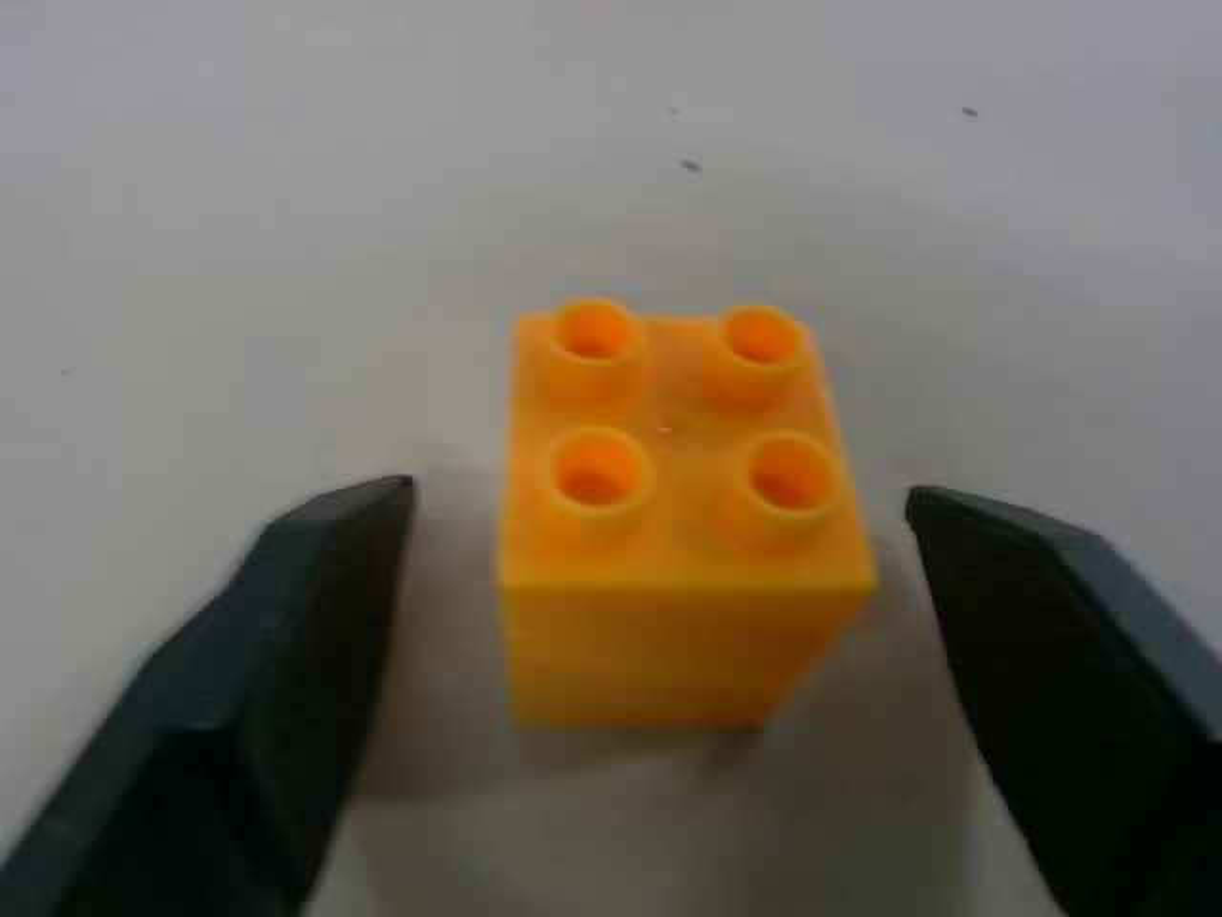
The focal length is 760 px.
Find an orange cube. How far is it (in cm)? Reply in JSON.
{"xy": [669, 516], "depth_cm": 7.3}
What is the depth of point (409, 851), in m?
0.080
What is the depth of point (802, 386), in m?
0.085
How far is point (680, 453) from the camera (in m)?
0.078
